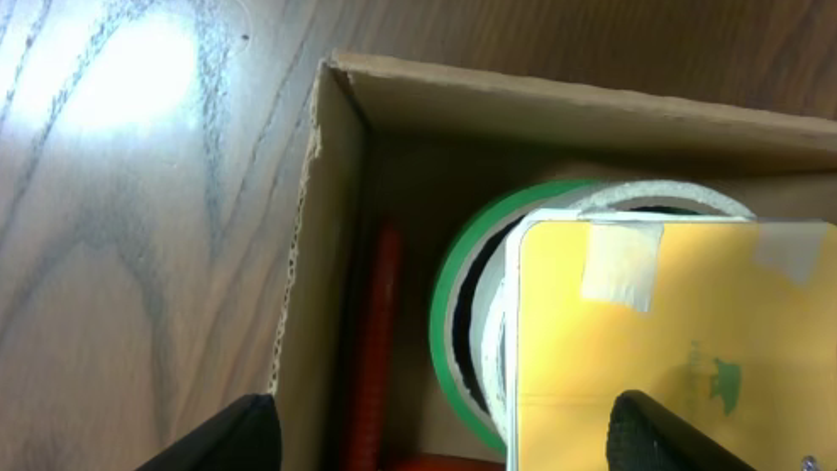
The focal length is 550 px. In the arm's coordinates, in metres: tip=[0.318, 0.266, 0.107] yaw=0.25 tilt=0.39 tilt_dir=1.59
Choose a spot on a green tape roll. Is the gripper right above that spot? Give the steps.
Green tape roll: at (465, 287)
Spot straight below the gripper: (414, 311)
Gap right in the picture ≈ 0.012 m
Gap up in the picture ≈ 0.018 m
Picture right, in the arm's axes = (cos(yaw), sin(yaw)) = (cos(0.25), sin(0.25)) = (0.969, 0.247)
Picture up, in the arm's axes = (-sin(yaw), cos(yaw)) = (-0.247, 0.969)
Move = gap right × picture right + gap up × picture up = 0.012 × (0.969, 0.247) + 0.018 × (-0.247, 0.969) = (0.007, 0.020) m
New position = tip + move = (0.318, 0.266) + (0.007, 0.020) = (0.325, 0.286) m
Length of the move = √(0.007² + 0.020²) = 0.021 m
Lined up (within 0.02 m)? 0.021 ≥ 0.02, so no
